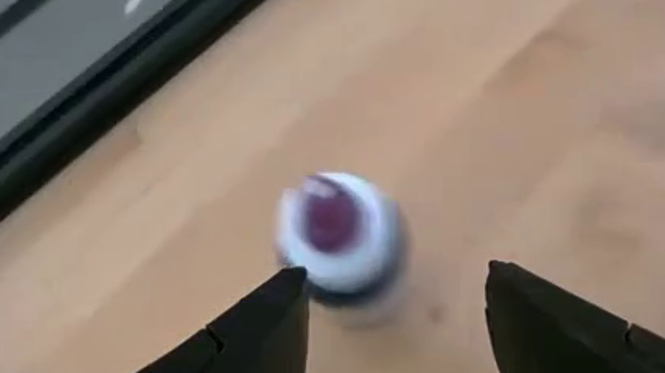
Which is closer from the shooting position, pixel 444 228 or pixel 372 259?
pixel 372 259

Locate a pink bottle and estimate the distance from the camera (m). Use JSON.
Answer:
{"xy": [340, 233], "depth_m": 0.138}

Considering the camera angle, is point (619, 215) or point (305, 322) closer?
point (305, 322)

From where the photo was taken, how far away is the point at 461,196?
227 mm

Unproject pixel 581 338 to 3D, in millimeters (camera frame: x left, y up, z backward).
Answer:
(-34, -21, -70)

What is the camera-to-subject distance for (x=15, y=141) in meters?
0.257

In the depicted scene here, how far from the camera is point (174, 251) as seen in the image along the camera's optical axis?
0.771ft

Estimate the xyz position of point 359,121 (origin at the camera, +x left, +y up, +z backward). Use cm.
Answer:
(-1.3, 3.1, -24.5)

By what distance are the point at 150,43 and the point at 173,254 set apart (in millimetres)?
108

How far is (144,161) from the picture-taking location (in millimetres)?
252

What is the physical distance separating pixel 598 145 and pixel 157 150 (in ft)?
0.676

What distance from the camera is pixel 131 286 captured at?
0.761 ft

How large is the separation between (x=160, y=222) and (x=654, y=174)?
0.222 metres

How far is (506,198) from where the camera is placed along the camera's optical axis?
224 millimetres

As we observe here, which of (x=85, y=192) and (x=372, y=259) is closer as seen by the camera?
(x=372, y=259)

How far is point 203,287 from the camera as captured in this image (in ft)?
0.746

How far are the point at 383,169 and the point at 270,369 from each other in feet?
0.555

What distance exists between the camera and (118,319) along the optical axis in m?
0.227
